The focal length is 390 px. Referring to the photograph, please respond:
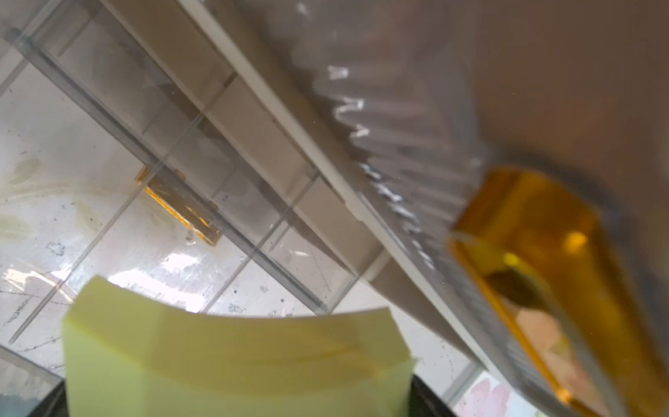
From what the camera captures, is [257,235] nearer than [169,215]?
No

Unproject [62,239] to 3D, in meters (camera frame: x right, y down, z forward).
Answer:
(-0.154, 0.018, 0.198)

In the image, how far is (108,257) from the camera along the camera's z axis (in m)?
0.215

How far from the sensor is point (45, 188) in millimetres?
186

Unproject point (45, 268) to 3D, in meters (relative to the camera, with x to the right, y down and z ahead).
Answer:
(-0.164, 0.033, 0.196)

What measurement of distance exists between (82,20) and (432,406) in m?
0.216

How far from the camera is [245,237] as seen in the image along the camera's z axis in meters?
0.264

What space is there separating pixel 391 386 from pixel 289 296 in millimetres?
218

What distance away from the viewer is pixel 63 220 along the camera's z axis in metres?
0.196

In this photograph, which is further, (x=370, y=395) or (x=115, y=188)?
(x=115, y=188)

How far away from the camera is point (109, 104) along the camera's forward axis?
195mm

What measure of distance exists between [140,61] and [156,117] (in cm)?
3.1

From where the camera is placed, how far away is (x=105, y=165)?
201mm

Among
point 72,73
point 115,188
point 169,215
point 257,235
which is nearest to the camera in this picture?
point 72,73

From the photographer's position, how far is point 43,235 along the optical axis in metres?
0.191

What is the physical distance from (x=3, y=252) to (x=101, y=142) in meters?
0.078

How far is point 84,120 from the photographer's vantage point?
0.189m

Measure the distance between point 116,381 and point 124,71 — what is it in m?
0.178

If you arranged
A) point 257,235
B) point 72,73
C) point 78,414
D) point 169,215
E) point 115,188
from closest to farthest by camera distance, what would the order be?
point 78,414, point 72,73, point 115,188, point 169,215, point 257,235

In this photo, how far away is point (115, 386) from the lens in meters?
0.070

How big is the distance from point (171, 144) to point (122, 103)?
0.118ft

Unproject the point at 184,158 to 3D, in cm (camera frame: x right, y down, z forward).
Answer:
(-9.2, -2.9, 22.7)
